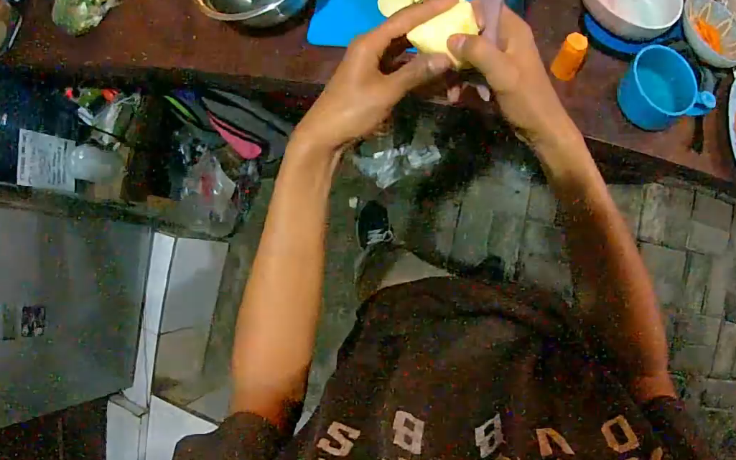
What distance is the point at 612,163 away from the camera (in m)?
1.429

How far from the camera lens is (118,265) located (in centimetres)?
116.5

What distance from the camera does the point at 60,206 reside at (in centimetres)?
105.2

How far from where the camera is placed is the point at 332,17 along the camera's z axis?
575 mm

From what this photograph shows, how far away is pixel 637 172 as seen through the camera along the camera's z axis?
1442 millimetres

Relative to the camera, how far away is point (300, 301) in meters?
0.379

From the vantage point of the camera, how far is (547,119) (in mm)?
314

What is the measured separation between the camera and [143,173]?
1.235 metres

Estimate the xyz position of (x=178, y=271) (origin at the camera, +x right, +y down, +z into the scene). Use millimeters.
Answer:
(-590, 132, 1285)

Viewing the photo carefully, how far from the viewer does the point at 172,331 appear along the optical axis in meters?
1.263

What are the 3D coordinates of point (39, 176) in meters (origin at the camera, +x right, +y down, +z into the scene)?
(-0.925, -0.144, 0.988)

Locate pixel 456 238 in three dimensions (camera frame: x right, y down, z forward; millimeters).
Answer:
(293, 28, 1449)
